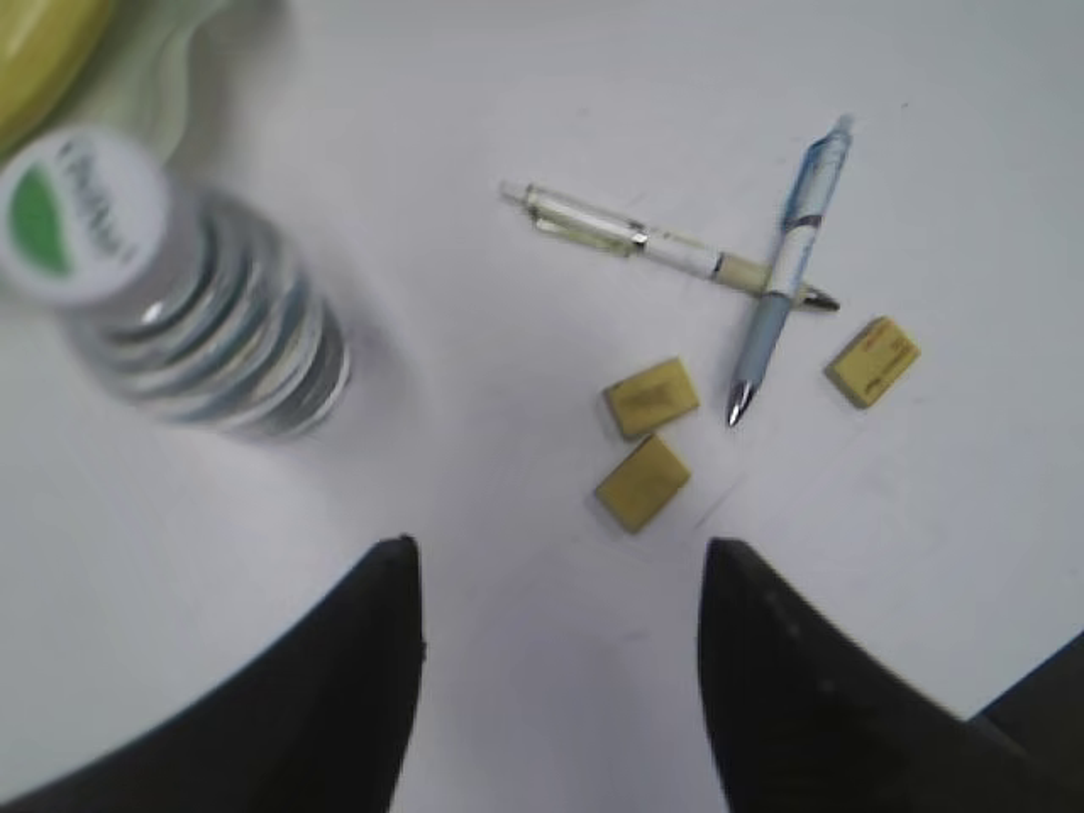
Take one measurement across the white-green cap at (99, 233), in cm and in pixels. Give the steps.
Physical span ~ 3.3 cm
Opposite edges: (99, 127), (99, 310)
Span in pixels = 310 - 127 = 183 px
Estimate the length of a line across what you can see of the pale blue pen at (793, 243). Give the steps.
Physical span ~ 13.8 cm
Opposite edges: (730, 423), (837, 122)
Span in pixels = sqrt((837 - 730)**2 + (423 - 122)**2) = 319 px
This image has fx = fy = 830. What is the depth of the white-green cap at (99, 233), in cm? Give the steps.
Distance from the camera = focal length * physical span / span in pixels = 830 * 3.3 / 183 = 15.0 cm
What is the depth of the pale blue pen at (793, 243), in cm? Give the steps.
Distance from the camera = focal length * physical span / span in pixels = 830 * 13.8 / 319 = 35.9 cm
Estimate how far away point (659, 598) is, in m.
0.32
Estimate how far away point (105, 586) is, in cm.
29.8
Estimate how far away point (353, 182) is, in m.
0.33
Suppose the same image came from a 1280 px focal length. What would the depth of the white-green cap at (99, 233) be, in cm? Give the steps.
Distance from the camera = focal length * physical span / span in pixels = 1280 * 3.3 / 183 = 23.1 cm
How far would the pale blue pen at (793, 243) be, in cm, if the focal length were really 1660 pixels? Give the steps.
Distance from the camera = focal length * physical span / span in pixels = 1660 * 13.8 / 319 = 71.8 cm
